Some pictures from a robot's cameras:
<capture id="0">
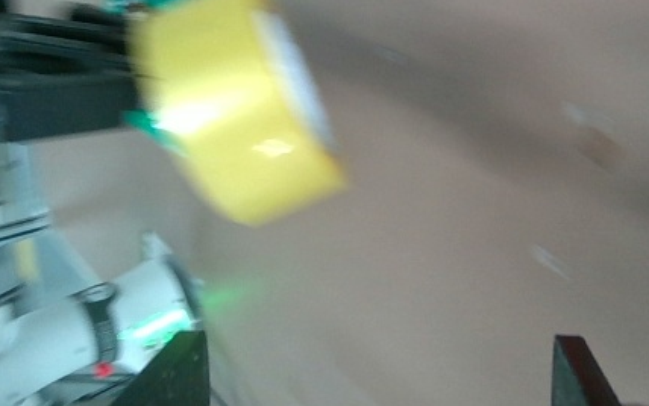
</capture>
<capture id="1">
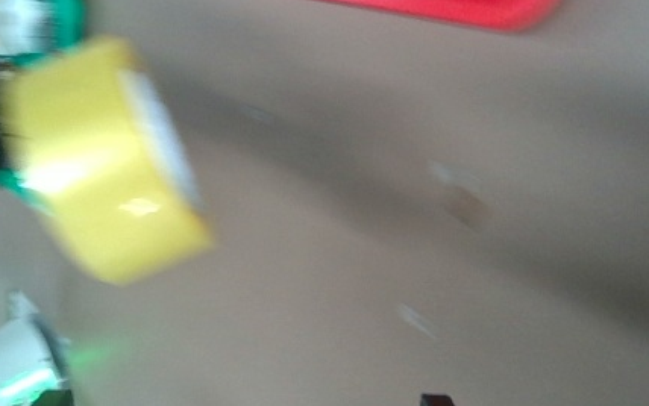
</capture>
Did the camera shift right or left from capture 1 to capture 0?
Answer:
left
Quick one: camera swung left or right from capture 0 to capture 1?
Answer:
right
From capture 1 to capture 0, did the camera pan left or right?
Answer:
left
